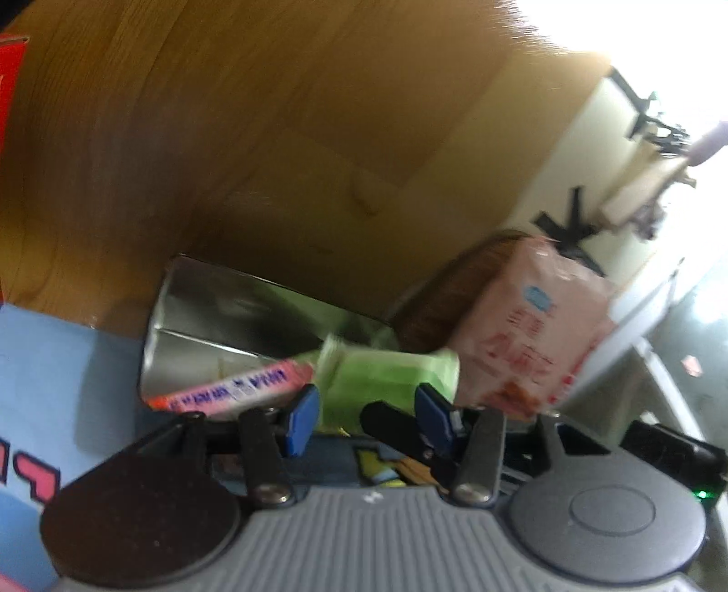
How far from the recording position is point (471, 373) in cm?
31.6

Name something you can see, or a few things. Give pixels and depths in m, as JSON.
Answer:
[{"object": "shiny box", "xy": [237, 328], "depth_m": 0.196}]

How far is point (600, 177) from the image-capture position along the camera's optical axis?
279mm

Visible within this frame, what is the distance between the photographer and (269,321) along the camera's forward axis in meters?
0.220

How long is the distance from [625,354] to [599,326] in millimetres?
242

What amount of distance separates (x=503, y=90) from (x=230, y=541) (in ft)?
0.822

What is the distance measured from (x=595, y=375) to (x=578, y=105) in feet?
1.556

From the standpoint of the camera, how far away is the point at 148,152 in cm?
15.1

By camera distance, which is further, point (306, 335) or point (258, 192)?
point (306, 335)

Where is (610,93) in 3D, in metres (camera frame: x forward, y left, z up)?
(0.204, -0.220, 0.202)

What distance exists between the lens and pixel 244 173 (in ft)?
0.603

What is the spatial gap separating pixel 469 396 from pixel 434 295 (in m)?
0.108

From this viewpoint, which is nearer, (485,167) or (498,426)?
(498,426)

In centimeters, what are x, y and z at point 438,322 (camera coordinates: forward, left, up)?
(34.1, -6.7, -1.0)

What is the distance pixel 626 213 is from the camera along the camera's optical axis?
276 mm

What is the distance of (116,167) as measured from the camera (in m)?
0.149

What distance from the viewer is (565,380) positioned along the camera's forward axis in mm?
349

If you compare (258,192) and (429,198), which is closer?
(258,192)
